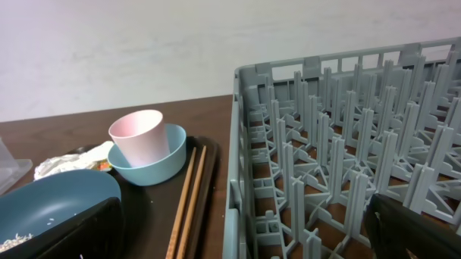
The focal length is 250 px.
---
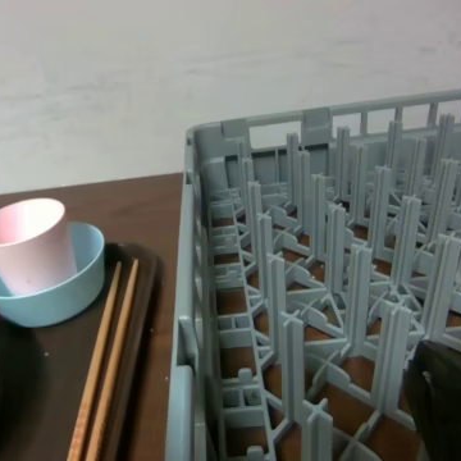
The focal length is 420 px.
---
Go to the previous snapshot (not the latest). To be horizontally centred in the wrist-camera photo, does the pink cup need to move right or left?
right
